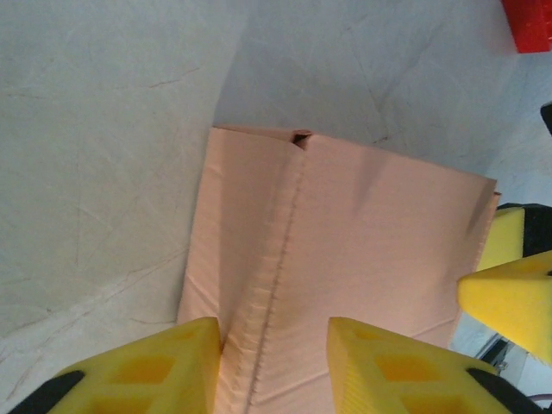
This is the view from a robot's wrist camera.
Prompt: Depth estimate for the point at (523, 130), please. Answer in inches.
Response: 11.6

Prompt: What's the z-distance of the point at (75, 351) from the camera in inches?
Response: 4.0

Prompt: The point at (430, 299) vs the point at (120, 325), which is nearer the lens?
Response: point at (120, 325)

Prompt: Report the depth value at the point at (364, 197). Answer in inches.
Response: 3.9

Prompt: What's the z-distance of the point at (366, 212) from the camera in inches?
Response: 4.0

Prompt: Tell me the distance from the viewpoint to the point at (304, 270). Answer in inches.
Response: 3.6

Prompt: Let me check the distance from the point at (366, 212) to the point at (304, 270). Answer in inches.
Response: 1.1

